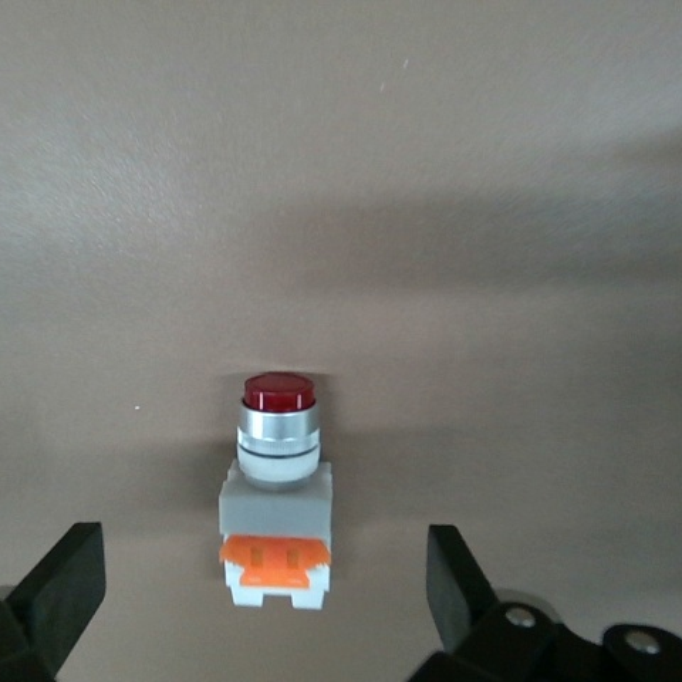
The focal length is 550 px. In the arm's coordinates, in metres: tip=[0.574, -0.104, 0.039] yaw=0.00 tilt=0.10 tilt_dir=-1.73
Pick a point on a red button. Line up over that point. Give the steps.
Red button: pixel (277, 490)
Going straight down, the gripper lands at: (269, 525)
Offset right in the image ≈ 0.002 m
Offset up in the image ≈ 0.010 m
Image right, in the arm's axes = (cos(yaw), sin(yaw)) = (cos(0.00), sin(0.00)) = (1.000, 0.000)
Image up, in the arm's axes = (-sin(yaw), cos(yaw)) = (0.000, 1.000)
Move = offset right × image right + offset up × image up = 0.002 × (1.000, 0.000) + 0.010 × (0.000, 1.000) = (0.002, 0.010) m
New position = tip + move = (0.574, -0.104) + (0.002, 0.010) = (0.576, -0.094) m
Distance to move = √(0.002² + 0.010²) = 0.010 m
Lined up before the move (within 0.02 m)? 0.010 < 0.02, so yes
